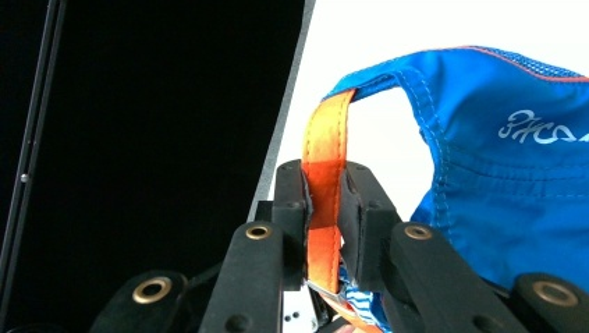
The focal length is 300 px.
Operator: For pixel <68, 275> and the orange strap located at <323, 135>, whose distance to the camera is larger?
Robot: pixel <68, 275>
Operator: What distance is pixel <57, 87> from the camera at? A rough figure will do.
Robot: 93 centimetres
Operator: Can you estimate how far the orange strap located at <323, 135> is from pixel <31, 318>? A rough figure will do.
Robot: 140 centimetres
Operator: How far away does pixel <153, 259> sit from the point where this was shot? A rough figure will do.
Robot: 123 centimetres
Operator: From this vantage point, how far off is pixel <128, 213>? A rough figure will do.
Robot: 114 centimetres
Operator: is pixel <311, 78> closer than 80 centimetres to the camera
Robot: yes
